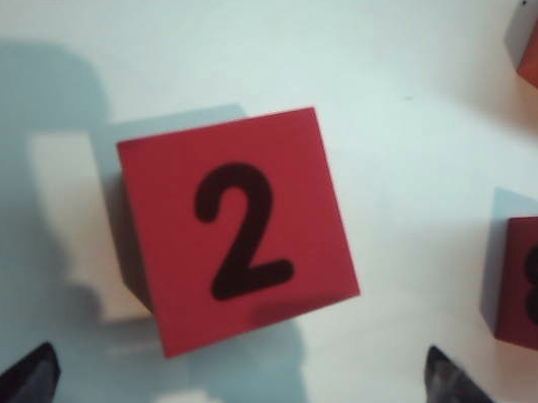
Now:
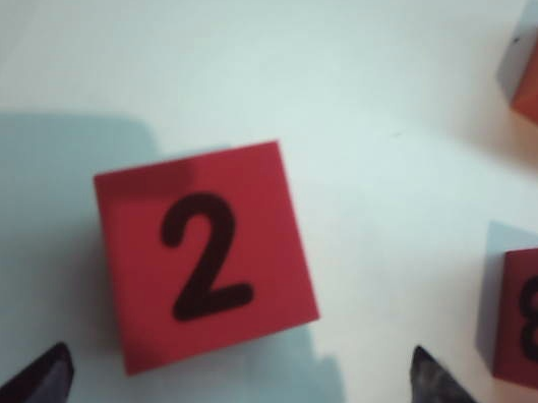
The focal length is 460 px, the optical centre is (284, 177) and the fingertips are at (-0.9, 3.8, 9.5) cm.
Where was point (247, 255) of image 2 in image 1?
[286, 230]
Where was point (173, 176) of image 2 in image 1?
[204, 144]
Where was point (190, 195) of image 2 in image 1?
[223, 166]
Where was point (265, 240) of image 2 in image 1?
[304, 214]
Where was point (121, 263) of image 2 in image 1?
[152, 239]
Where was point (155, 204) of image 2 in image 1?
[186, 174]
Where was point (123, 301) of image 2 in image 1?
[157, 281]
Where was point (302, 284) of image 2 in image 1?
[343, 260]
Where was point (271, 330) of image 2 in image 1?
[312, 306]
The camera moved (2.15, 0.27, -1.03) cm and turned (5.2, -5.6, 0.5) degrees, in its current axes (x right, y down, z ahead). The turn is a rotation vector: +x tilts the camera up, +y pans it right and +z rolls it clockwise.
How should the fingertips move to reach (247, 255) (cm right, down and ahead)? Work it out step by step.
Same point in image 1: (286, 230)
Lens distortion: small
Without the rotation = (286, 230) rotated by (-5.2, 5.6, -0.5) degrees = (332, 273)
Disparity in x = 332 - 247 = 85 px
Pixels from centre = 332 - 284 = 48 px
Depth = (focal length · move right - pixels from centre · move ahead) / disparity = (460 · 2.15 - 48 · (-1.03)) / 85 = (989 - (-49.44)) / 85 = 1038.44 / 85 = 12.2 cm
Right of the camera = (x - centre x) · depth / focal length = (247 - 284) · 12.2 / 460 = -1.0 cm
Down from the camera = (y - centre y) · depth / focal length = (255 - 177) · 12.2 / 460 = 2.1 cm
From the fingertips = (right, down, depth) - fingertips = (-1.0, 2.1, 12.2) - (-0.9, 3.8, 9.5) = (-0.1, -1.7, 2.7) cm
Would the fingertips close on that exact spot? no
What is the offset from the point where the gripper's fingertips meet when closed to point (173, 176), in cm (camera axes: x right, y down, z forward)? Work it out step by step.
Same point in image 1: (204, 144)
Lens distortion: small
Without the rotation = (204, 144) rotated by (-5.2, 5.6, -0.5) degrees = (250, 186)
Disparity in x = 250 - 173 = 77 px
Pixels from centre = 250 - 284 = -34 px
Depth = (focal length · move right - pixels from centre · move ahead) / disparity = (460 · 2.15 - (-34) · (-1.03)) / 77 = (989 - 35.02) / 77 = 953.98 / 77 = 12.4 cm
Right of the camera = (x - centre x) · depth / focal length = (173 - 284) · 12.4 / 460 = -3.0 cm
Down from the camera = (y - centre y) · depth / focal length = (176 - 177) · 12.4 / 460 = 0.0 cm
From the fingertips = (right, down, depth) - fingertips = (-3.0, 0.0, 12.4) - (-0.9, 3.8, 9.5) = (-2.1, -3.8, 2.9) cm
Would the fingertips close on that exact spot? no
